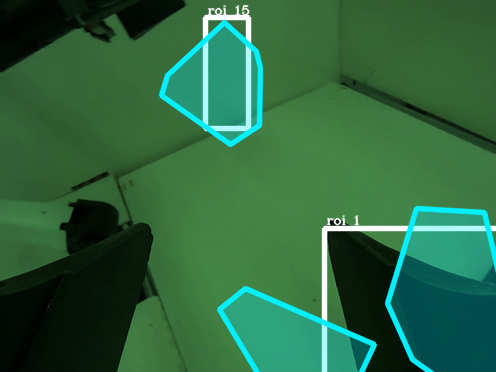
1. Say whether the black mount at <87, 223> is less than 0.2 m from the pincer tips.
No
